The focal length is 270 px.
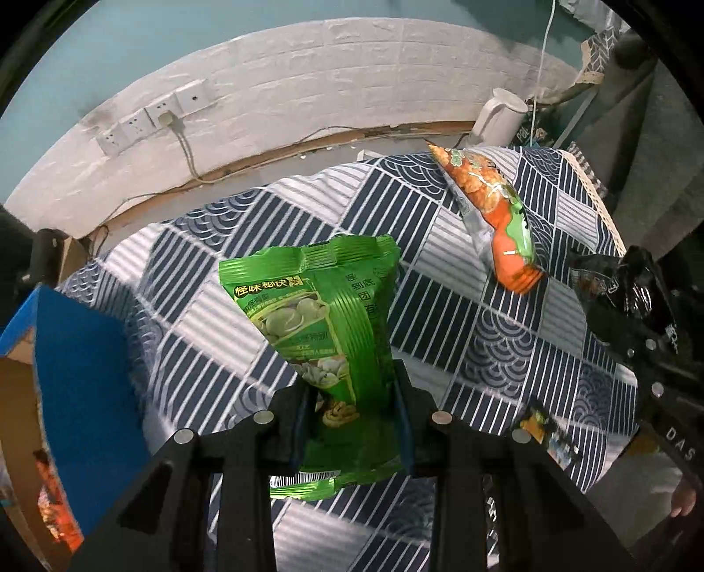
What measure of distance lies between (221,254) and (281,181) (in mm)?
83

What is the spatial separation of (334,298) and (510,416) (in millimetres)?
206

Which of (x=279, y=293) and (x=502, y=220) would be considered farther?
(x=502, y=220)

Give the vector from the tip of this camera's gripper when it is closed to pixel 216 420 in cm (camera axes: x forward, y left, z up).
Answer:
(3.8, 9.9, -5.7)

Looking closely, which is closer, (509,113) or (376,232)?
(376,232)

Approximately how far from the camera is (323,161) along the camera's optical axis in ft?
2.357

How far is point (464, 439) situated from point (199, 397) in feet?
0.609

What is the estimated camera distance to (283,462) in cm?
6.2

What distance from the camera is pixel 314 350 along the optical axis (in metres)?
0.086

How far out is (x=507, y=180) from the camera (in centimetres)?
19.4

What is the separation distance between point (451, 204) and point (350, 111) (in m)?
0.596

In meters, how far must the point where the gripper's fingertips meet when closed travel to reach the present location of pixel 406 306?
0.105

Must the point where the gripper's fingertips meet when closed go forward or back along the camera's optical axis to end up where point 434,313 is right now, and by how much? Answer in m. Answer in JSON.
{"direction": "forward", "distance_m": 0.090}

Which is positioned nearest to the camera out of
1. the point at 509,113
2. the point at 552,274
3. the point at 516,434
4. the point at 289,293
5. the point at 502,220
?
the point at 516,434

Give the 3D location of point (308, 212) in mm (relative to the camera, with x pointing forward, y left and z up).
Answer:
(221, 35, 72)

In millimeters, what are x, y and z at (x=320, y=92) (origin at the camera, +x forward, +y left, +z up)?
(549, 76, 528)

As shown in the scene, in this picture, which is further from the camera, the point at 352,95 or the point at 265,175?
the point at 265,175

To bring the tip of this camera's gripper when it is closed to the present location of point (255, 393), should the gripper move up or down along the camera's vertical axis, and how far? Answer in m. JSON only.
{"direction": "down", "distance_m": 0.037}

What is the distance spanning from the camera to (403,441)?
75 millimetres

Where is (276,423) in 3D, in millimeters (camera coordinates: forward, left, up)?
(74, 22, -39)

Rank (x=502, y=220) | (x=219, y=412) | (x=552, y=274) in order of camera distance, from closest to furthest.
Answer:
(x=219, y=412) < (x=502, y=220) < (x=552, y=274)

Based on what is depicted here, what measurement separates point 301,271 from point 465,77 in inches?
34.56

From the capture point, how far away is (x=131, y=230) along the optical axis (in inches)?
25.35

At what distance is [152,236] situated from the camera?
20.6cm

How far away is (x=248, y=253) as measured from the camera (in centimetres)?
21.0

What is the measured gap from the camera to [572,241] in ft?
0.798

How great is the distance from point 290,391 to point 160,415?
0.546 ft
